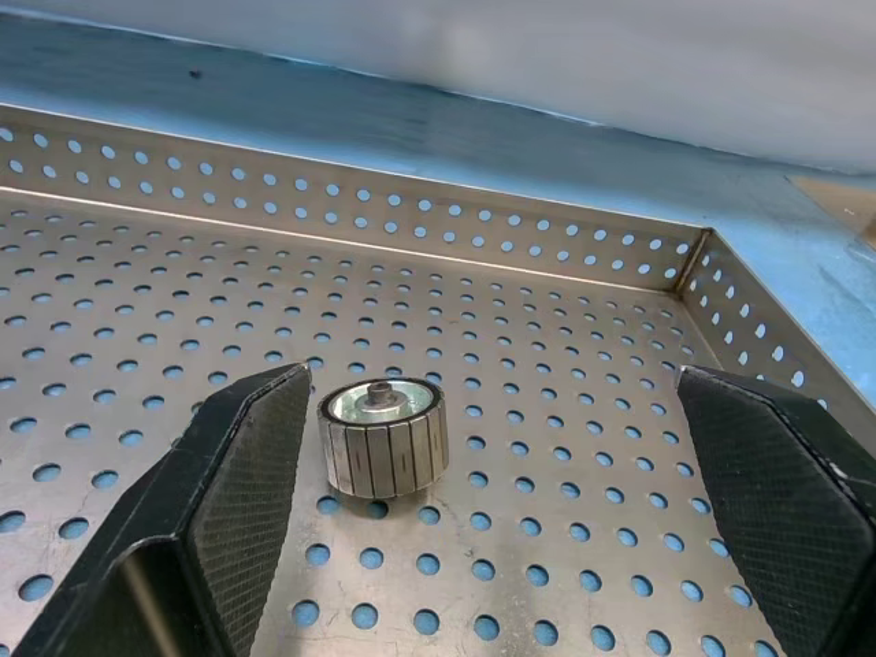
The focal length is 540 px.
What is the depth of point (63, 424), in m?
0.154
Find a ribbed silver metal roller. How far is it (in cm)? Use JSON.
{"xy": [381, 424], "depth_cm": 14.1}
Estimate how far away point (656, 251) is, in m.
0.288
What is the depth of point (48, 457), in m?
0.144
